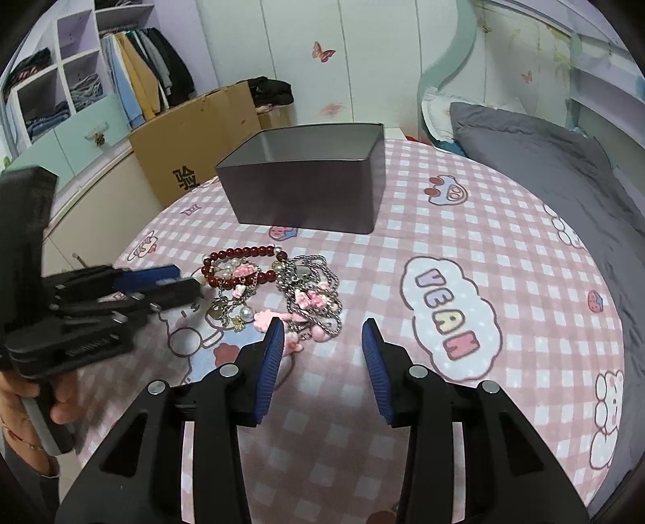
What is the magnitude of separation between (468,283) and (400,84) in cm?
134.3

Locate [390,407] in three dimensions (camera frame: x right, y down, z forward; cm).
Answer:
(2.1, 4.4, 6.5)

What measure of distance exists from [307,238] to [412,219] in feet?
0.307

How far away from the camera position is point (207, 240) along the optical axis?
0.237 m

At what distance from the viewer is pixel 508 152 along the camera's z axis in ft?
2.207

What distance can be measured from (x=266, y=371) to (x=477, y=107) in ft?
4.337

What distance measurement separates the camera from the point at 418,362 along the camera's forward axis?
0.125 meters

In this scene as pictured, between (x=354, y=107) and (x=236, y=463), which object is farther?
(x=354, y=107)

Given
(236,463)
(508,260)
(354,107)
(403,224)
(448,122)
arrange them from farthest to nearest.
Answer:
(354,107), (448,122), (403,224), (508,260), (236,463)

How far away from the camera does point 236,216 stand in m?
0.241

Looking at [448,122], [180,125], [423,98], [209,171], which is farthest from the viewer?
[423,98]

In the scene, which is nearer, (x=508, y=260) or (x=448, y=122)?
(x=508, y=260)

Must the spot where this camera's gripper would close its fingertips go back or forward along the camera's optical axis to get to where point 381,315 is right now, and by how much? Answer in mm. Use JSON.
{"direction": "forward", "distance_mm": 21}

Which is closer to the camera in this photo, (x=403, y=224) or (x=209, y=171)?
(x=403, y=224)

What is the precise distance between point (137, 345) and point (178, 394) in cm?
14.8

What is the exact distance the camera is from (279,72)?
1044 millimetres

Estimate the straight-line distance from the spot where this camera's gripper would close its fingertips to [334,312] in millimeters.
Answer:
29

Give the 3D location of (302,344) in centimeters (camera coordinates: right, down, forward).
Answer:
(-1.2, 5.0, 14.6)

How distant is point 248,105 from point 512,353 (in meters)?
1.073

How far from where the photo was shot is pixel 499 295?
0.462 ft

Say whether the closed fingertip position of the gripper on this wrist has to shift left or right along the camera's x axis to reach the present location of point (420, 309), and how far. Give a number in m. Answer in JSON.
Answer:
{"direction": "right", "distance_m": 0.062}

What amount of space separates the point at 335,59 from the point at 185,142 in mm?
883

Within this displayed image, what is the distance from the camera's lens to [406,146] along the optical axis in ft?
1.014

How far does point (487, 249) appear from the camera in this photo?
0.558 feet

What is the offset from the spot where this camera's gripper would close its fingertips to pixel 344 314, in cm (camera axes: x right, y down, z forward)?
(1.3, -0.3, 2.7)

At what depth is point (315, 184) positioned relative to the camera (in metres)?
0.182

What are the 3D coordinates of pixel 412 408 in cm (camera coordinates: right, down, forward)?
(2.7, 4.4, 6.2)
